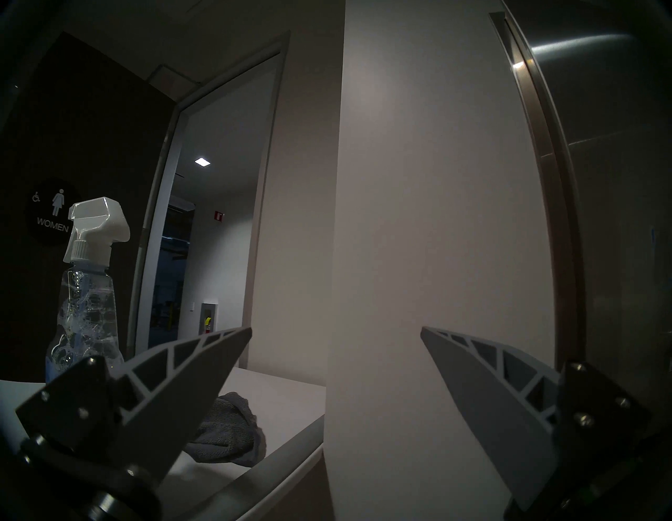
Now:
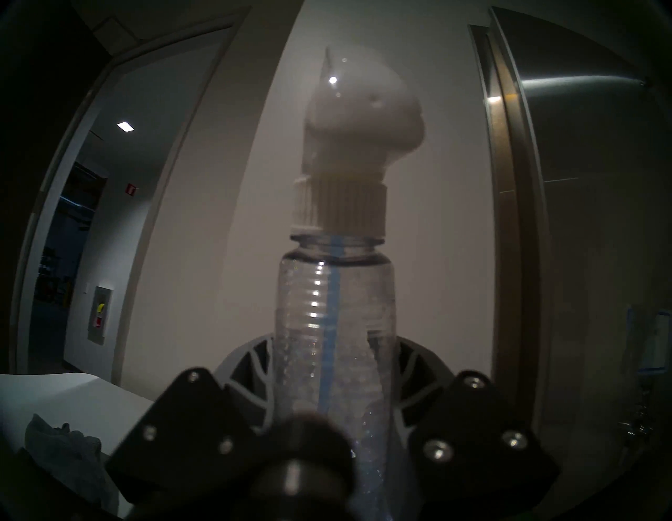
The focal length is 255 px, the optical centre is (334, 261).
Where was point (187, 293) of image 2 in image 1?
[296, 284]
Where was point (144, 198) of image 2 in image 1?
[231, 221]
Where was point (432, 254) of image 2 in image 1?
[494, 205]
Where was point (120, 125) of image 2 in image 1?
[197, 162]
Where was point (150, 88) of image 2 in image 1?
[216, 124]
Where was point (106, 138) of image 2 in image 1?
[186, 175]
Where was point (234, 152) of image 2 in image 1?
[311, 163]
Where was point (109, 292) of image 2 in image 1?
[214, 306]
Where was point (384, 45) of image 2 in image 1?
[422, 47]
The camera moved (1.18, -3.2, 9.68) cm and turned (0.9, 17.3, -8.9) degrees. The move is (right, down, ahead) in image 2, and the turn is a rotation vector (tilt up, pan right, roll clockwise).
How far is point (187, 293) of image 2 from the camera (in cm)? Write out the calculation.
Match in image 1: (296, 284)
Lens distortion: too large to triangulate
Depth ≈ 58.0 cm
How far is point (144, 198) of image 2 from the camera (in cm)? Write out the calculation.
Match in image 1: (231, 221)
Lens distortion: too large to triangulate
Depth ≈ 272.0 cm
